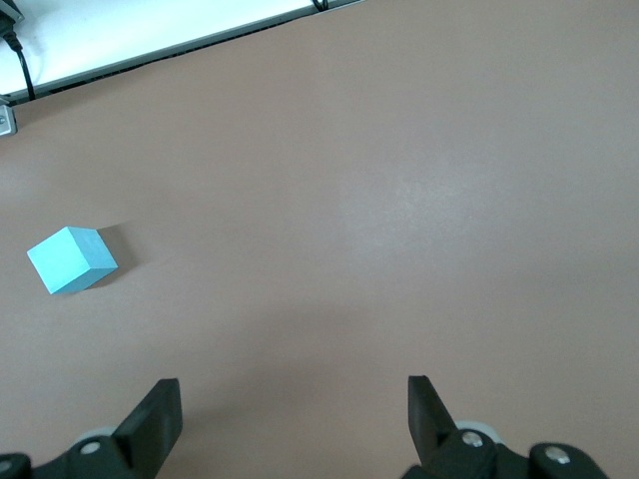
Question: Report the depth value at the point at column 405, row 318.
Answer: 49.0 centimeters

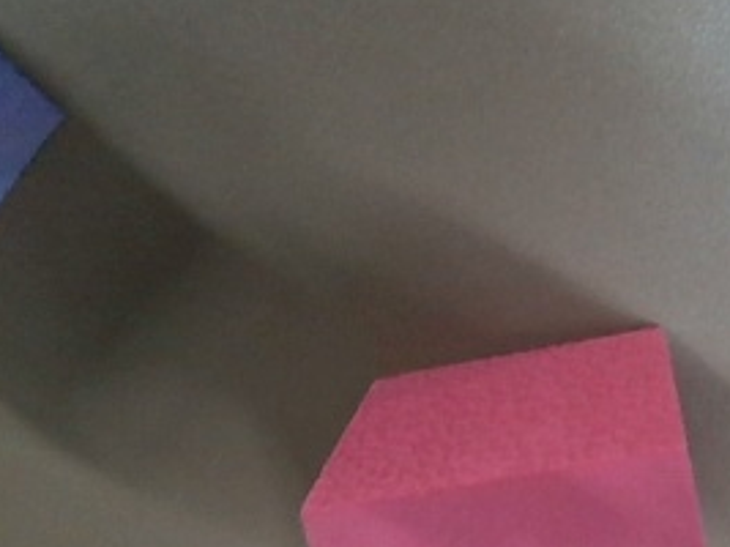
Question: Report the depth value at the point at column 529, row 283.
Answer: 20.3 centimeters

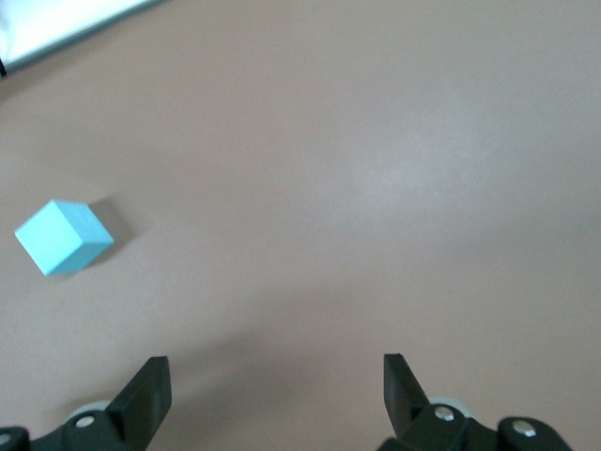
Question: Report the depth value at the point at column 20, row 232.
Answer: 39.2 centimeters

